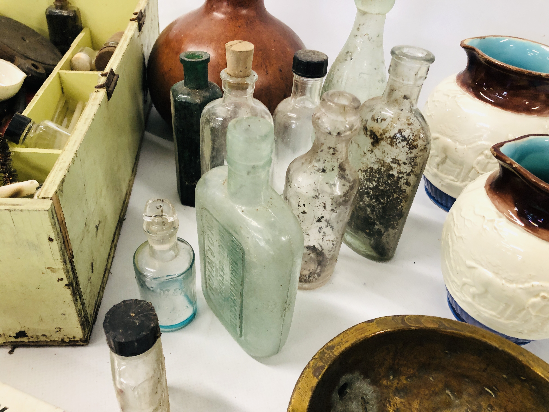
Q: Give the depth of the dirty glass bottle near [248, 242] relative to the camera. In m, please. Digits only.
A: 0.40
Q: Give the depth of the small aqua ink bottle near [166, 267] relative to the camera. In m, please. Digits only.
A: 0.45
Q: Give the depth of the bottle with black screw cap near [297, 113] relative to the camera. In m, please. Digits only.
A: 0.53
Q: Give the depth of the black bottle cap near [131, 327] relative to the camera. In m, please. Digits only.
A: 0.36
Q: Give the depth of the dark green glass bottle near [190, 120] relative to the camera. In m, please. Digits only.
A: 0.53
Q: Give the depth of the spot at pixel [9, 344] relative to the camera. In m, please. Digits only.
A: 0.44
